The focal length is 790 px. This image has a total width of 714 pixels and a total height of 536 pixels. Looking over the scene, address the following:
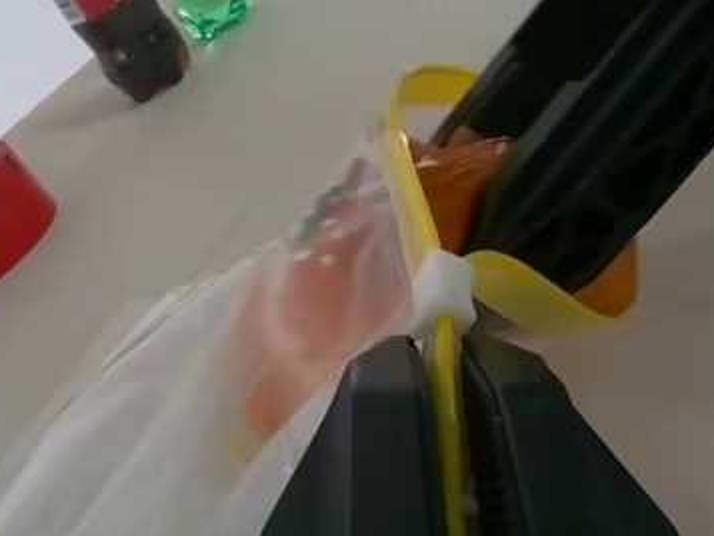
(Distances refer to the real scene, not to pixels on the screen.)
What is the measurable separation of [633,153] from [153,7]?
45.2 cm

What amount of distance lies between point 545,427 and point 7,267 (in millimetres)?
409

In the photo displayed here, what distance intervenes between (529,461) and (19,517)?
8.39 inches

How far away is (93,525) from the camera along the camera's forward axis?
219mm

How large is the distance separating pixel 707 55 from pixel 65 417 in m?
0.226

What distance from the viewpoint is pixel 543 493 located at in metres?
0.065

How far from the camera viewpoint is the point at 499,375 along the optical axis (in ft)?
0.261

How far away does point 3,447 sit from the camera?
284 mm

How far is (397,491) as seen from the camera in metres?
0.066

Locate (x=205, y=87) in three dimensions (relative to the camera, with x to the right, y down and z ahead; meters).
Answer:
(-0.098, -0.116, 0.509)

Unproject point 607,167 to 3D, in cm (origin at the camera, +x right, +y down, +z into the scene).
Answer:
(4.2, -1.7, 13.3)

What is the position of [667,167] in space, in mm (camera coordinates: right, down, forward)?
(53, -17, 135)

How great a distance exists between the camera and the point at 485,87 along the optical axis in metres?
0.162

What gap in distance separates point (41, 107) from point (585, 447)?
0.680 metres

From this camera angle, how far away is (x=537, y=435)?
0.232ft

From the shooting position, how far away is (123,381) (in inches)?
10.18

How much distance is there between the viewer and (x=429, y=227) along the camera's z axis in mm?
113
